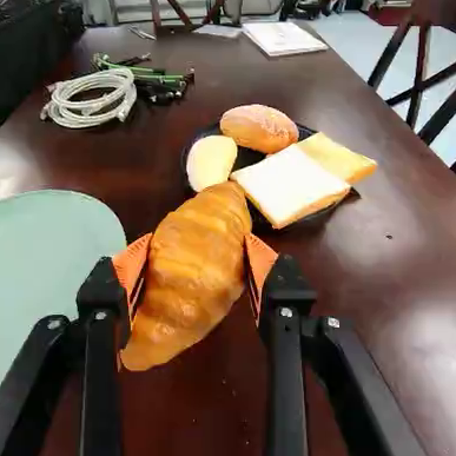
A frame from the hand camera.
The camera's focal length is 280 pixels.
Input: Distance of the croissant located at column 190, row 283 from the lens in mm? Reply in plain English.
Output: The distance between the lens and the croissant located at column 190, row 283 is 151 millimeters.
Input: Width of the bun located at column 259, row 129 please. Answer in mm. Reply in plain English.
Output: For the bun located at column 259, row 129, the width is 71 millimeters.
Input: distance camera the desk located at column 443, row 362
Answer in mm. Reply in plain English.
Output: The distance between the lens and the desk located at column 443, row 362 is 252 millimeters.
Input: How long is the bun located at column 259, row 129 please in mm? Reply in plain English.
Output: Tip to tip, the bun located at column 259, row 129 measures about 127 millimeters.
